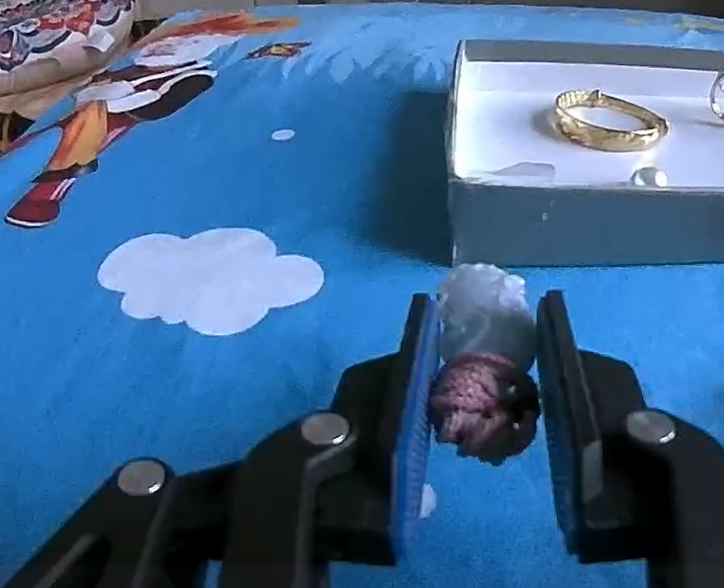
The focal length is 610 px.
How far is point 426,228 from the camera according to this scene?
0.764 ft

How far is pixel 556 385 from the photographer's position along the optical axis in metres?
0.095

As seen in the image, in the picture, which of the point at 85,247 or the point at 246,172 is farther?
the point at 246,172

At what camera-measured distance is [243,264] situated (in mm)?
222

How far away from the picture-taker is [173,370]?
18.2cm

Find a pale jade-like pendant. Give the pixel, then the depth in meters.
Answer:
(484, 320), 0.122 meters

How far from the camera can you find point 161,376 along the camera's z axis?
0.592 ft

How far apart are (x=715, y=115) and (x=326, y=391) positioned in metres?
0.267

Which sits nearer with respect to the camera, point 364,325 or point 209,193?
point 364,325

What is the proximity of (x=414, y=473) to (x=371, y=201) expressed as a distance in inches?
7.01

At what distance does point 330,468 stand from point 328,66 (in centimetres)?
35.1

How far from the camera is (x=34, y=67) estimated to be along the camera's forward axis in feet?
2.172

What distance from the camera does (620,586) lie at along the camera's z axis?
0.377 ft

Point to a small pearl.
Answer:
[650, 177]

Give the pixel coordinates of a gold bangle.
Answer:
[610, 118]

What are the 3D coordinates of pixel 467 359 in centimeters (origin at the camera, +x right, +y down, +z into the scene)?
(2.0, 1.3, 11.6)

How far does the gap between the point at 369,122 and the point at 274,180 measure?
0.074 meters

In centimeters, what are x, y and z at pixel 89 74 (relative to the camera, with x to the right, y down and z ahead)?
(-37.4, -26.4, 71.5)

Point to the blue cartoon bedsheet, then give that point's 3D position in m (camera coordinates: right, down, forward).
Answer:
(196,207), at (-0.073, -0.035, 0.258)

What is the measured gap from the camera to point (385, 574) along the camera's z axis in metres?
0.127
